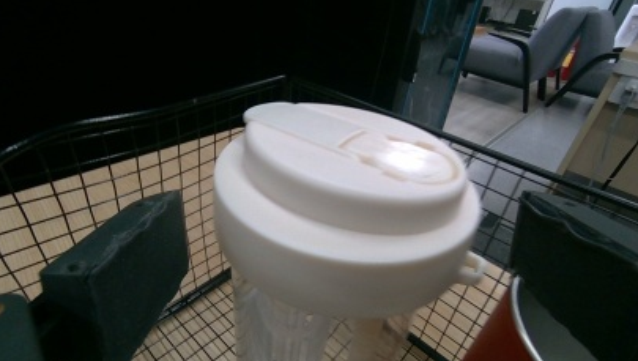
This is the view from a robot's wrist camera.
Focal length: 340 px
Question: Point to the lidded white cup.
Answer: 344,229

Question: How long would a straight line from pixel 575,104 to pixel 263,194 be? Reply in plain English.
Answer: Straight-line distance, pixel 575,104 to pixel 263,194: 3665 mm.

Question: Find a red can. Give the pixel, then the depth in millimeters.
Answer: 497,339, 124 mm

